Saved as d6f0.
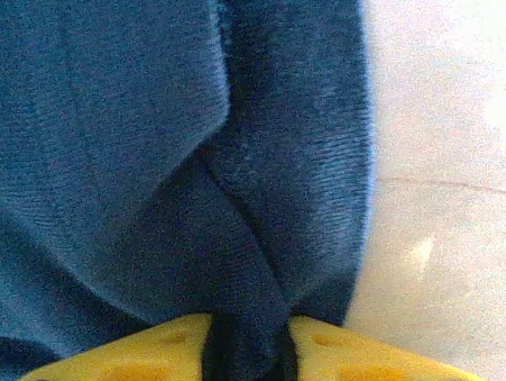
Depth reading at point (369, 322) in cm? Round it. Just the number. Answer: 9
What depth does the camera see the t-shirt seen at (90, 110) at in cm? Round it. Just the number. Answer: 7
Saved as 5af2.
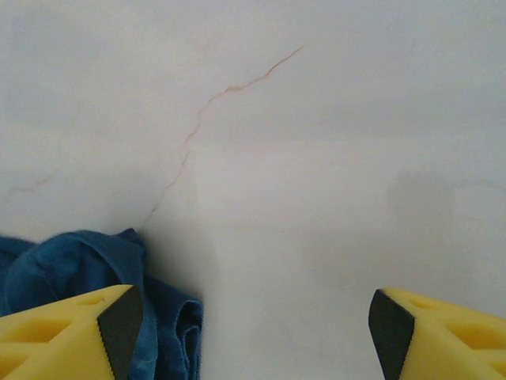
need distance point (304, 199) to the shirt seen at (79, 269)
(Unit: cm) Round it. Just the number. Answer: 14
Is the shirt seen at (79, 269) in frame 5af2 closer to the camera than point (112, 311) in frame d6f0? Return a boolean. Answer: False
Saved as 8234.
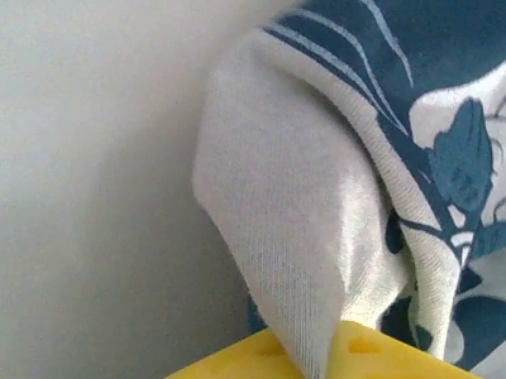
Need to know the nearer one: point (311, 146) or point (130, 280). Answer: point (311, 146)
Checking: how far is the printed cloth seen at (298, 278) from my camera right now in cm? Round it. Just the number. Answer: 8
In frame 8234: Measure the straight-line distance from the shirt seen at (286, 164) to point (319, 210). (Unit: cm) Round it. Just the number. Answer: 1
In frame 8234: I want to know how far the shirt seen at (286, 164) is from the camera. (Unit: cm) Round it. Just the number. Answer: 9
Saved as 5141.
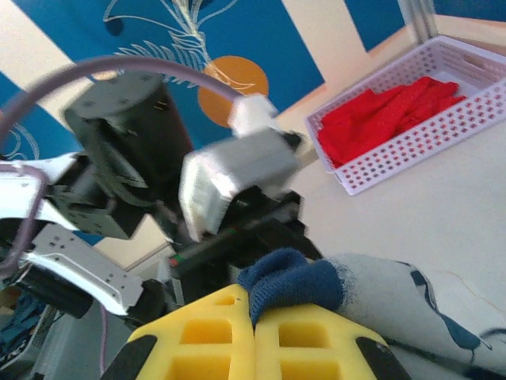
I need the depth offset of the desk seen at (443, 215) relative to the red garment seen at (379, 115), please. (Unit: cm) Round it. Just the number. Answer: -17
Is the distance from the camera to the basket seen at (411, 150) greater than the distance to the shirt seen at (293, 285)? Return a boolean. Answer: True
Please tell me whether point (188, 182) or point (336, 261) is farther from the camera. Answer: point (188, 182)
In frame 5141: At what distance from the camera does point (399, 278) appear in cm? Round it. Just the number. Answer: 10
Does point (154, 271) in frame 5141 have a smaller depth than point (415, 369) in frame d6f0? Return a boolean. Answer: False
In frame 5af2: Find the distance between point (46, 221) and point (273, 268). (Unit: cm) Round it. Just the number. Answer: 22
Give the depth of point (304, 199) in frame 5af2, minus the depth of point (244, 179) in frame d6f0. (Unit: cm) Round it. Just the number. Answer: 9
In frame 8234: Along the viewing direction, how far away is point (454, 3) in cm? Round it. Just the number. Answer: 10
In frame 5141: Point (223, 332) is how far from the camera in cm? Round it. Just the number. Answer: 7
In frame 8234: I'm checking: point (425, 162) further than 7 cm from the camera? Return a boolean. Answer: True
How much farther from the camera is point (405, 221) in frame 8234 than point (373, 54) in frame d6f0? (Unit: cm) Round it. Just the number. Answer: 3
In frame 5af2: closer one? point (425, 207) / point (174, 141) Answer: point (425, 207)
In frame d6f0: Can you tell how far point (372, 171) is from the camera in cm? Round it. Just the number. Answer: 7
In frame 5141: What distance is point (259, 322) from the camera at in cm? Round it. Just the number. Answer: 7
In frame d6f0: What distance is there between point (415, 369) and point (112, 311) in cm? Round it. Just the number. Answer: 7
